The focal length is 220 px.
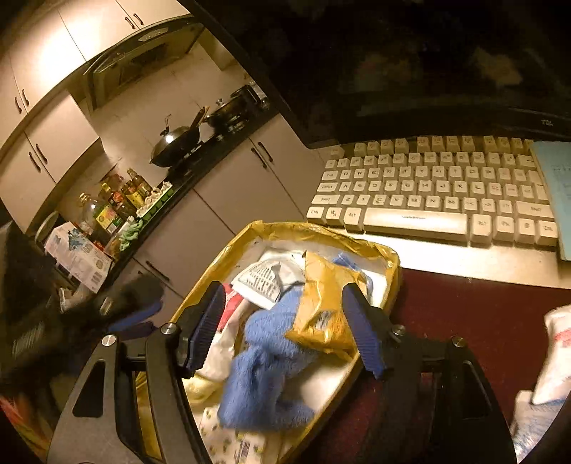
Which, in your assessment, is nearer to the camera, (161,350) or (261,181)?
(161,350)

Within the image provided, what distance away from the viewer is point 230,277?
0.844 ft

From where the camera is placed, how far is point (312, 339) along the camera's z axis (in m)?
0.13

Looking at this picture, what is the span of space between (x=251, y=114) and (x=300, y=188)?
1.946 ft

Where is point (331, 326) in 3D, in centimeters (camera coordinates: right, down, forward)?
(3.1, 6.0, 13.3)

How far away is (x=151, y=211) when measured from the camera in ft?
2.51

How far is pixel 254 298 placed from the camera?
0.19 m

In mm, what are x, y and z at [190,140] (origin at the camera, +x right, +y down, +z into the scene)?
(-492, -496, 1018)

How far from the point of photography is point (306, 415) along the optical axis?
0.382 ft

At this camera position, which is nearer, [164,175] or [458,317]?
[458,317]

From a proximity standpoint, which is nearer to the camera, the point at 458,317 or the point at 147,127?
the point at 458,317

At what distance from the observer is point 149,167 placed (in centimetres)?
109.0

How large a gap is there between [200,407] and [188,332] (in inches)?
6.19

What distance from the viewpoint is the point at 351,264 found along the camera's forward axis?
197 mm

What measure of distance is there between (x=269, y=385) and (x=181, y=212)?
846 mm

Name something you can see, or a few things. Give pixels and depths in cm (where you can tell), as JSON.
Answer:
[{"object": "white printed packet", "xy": [262, 280], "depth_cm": 19.8}, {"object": "yellow packet", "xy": [321, 307], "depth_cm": 13.8}, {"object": "fluffy blue cloth", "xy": [264, 375], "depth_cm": 12.3}, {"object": "white keyboard", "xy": [428, 186], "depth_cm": 17.4}, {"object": "blue notebook", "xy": [553, 196]}, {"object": "dark monitor", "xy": [393, 54]}]

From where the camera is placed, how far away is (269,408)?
0.11 metres

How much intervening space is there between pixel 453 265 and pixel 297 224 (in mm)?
159
